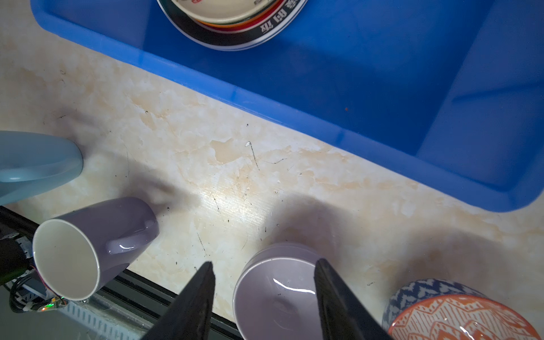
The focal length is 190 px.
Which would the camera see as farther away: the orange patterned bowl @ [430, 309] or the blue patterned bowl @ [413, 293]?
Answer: orange patterned bowl
